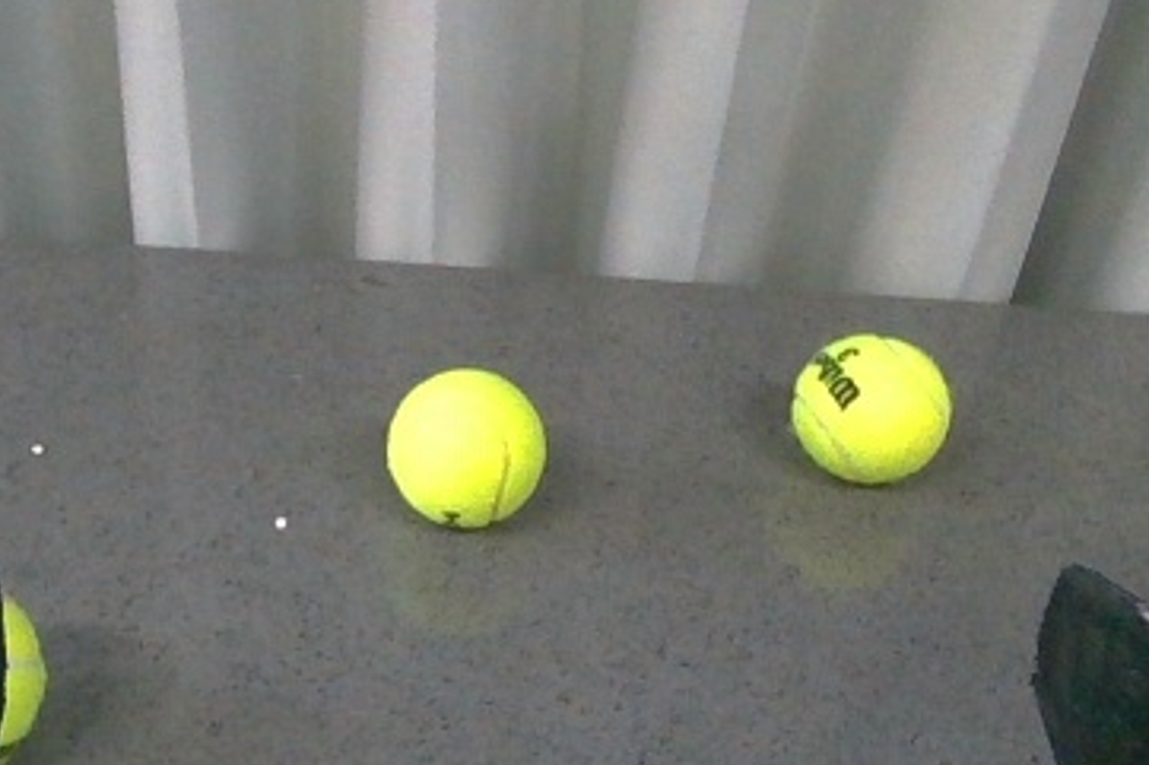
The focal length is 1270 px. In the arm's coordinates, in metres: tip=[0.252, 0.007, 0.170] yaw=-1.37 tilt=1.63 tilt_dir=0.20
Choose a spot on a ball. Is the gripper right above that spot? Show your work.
Ball: pixel (464, 430)
Going straight down, the gripper lands: below the picture
Gap right in the picture ~ 0.025 m
Gap up in the picture ~ 0.374 m
Picture right, in the arm's axes = (cos(yaw), sin(yaw)) = (cos(-1.37), sin(-1.37)) = (0.199, -0.980)
Picture up, in the arm's axes = (-sin(yaw), cos(yaw)) = (0.980, 0.199)
Move = gap right * picture right + gap up * picture up = 0.025 * (0.199, -0.980) + 0.374 * (0.980, 0.199) = (0.371, 0.050) m
Target = tip + move = (0.252, 0.007) + (0.371, 0.050) = (0.623, 0.057) m
Length of the move = sqrt(0.371**2 + 0.050**2) = 0.374 m
Lined up (within 0.02 m)? 0.374 >= 0.02, so no
